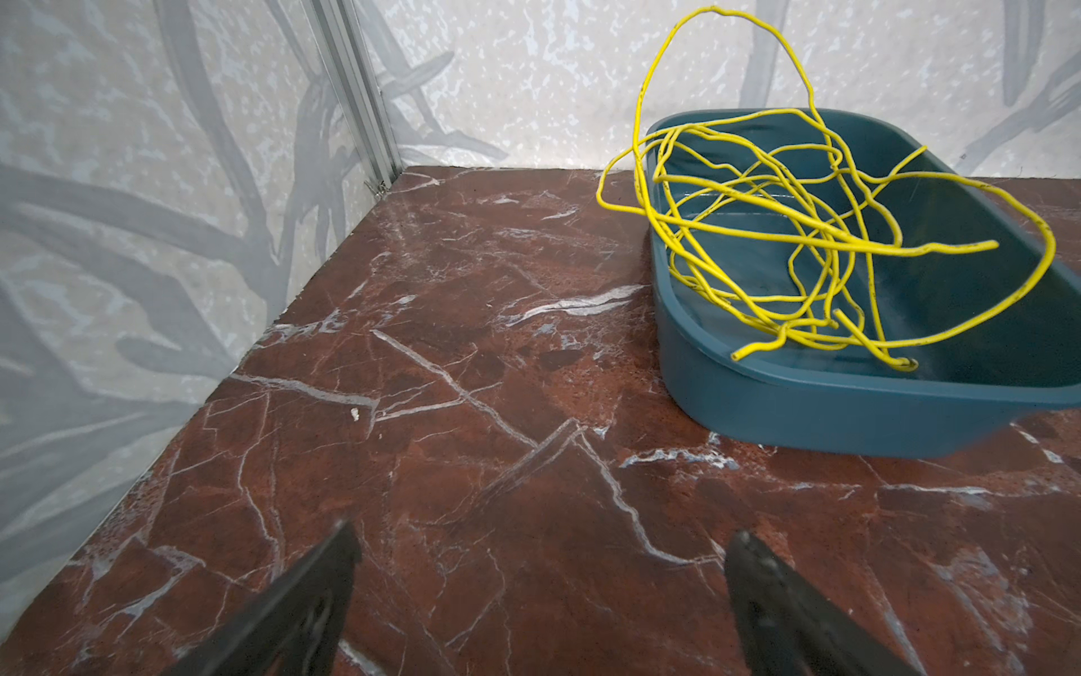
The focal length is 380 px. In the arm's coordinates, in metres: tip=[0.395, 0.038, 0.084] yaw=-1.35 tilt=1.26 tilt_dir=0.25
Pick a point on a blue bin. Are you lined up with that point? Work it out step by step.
Blue bin: pixel (801, 397)
Going straight down, the gripper lands at: (550, 624)
Gap right in the picture ≈ 0.098 m
Gap up in the picture ≈ 0.054 m
Picture right, in the arm's axes = (cos(yaw), sin(yaw)) = (cos(-1.35), sin(-1.35)) = (0.219, -0.976)
Picture up, in the arm's axes = (-sin(yaw), cos(yaw)) = (0.976, 0.219)
Move = gap right * picture right + gap up * picture up = 0.098 * (0.219, -0.976) + 0.054 * (0.976, 0.219) = (0.074, -0.084) m
Goal = tip + move = (0.395, 0.038) + (0.074, -0.084) = (0.469, -0.046) m
Length of the move = sqrt(0.074^2 + (-0.084)^2) = 0.112 m
Lined up (within 0.02 m)? 0.112 >= 0.02, so no
